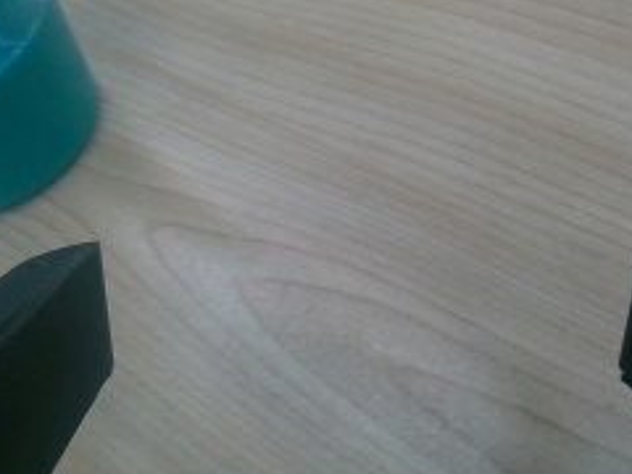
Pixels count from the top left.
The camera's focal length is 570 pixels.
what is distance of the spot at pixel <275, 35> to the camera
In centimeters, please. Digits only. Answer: 17.1
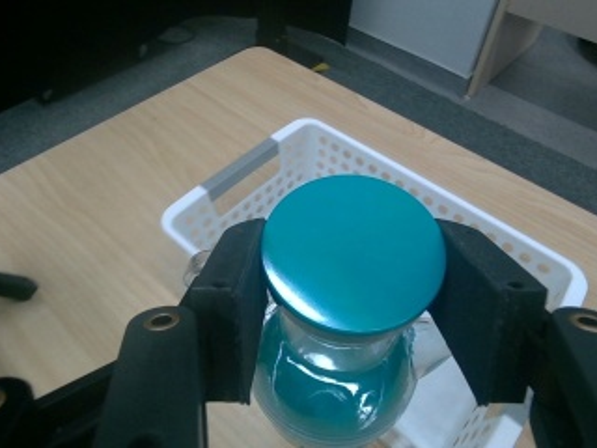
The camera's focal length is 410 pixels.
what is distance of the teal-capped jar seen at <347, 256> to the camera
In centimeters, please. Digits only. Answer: 8.4
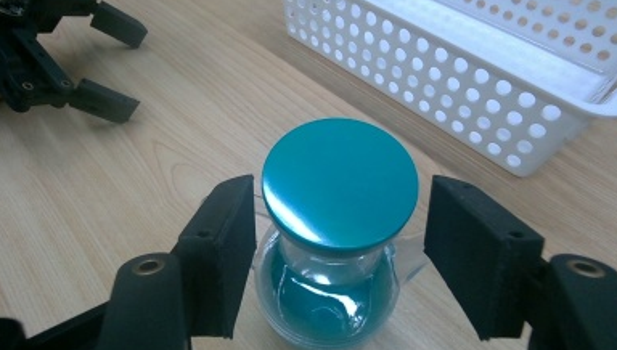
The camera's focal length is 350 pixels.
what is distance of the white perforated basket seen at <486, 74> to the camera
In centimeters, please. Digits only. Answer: 20.1
